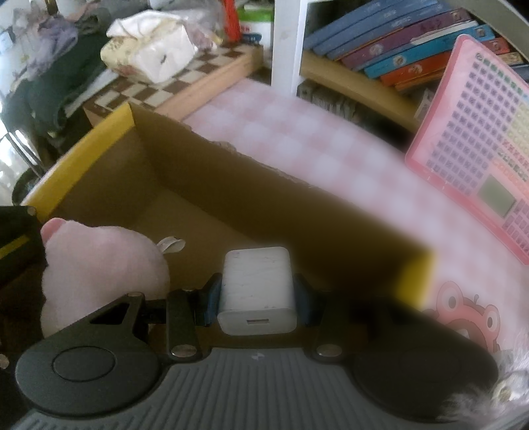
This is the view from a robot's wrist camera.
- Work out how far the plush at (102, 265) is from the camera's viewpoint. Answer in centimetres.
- 10.0 cm
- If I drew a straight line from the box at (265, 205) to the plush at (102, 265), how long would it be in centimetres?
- 10.7 cm
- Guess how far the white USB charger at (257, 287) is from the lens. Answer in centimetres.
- 12.3 cm
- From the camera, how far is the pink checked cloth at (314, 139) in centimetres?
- 30.3 cm
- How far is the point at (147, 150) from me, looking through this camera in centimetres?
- 20.4 cm
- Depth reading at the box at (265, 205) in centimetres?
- 16.6 cm
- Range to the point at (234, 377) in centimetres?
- 4.6 cm
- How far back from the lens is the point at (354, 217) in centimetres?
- 12.2 cm
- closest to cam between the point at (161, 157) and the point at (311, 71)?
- the point at (161, 157)
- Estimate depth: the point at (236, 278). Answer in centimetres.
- 13.0 cm
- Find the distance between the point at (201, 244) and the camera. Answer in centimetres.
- 23.4 cm
